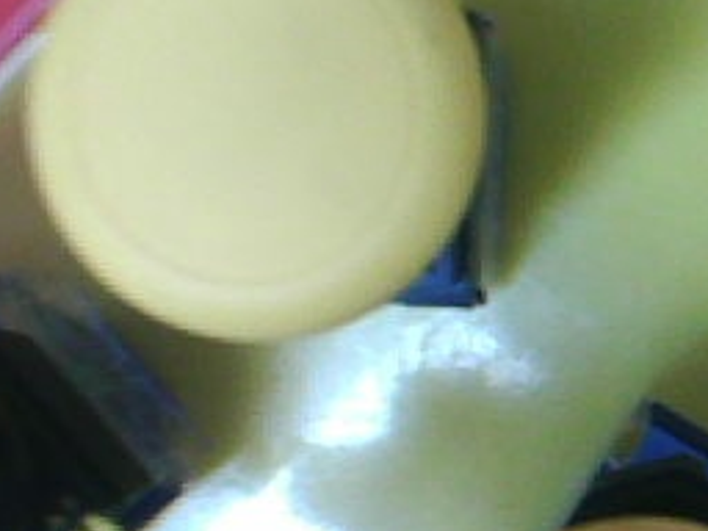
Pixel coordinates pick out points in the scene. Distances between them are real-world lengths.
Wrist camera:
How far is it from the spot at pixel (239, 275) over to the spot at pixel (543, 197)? Around 7.9 cm, point to point.
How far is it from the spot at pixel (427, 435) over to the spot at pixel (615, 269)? Around 3.5 cm, point to point.
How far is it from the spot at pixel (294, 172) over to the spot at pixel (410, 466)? Around 8.5 cm, point to point.
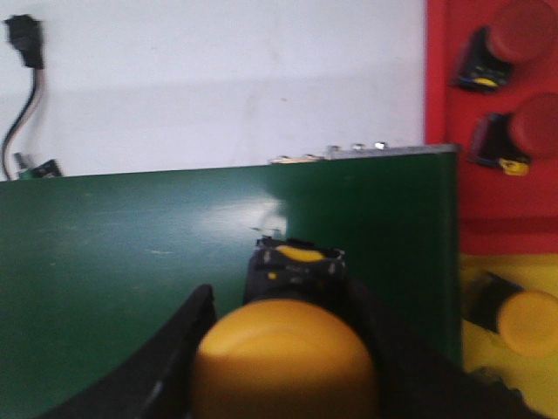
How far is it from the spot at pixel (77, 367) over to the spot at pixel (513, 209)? Around 30.8 cm, point to point.
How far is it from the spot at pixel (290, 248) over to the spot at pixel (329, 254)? Around 1.0 cm, point to point.
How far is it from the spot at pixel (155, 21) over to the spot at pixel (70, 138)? Around 11.2 cm, point to point.
